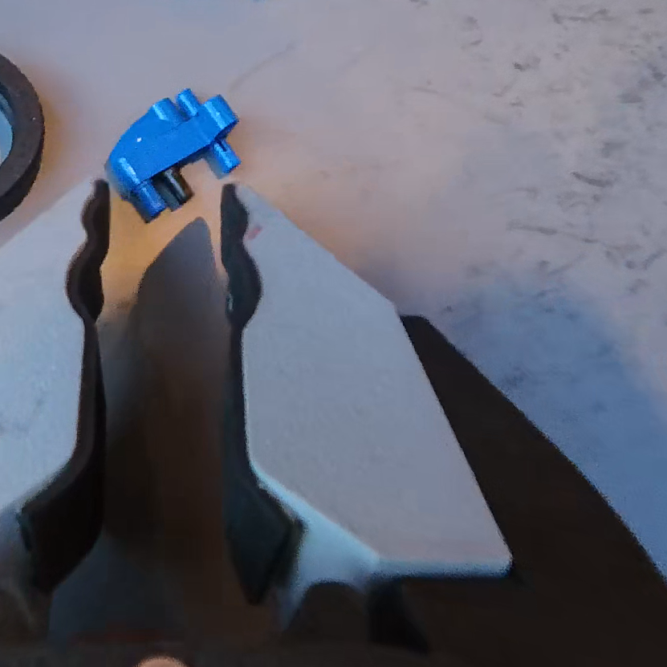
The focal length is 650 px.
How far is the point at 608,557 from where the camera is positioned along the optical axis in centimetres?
7.6

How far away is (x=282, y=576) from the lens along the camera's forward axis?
7.9 cm

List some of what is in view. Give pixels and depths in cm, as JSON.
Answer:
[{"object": "grey counter", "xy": [524, 145], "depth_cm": 21.5}]

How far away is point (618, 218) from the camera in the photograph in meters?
0.227

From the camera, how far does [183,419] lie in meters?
0.149

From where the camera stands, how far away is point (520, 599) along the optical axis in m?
0.071

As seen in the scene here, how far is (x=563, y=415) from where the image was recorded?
202 millimetres

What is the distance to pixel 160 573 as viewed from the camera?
14.2cm

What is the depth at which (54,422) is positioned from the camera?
7.3 centimetres
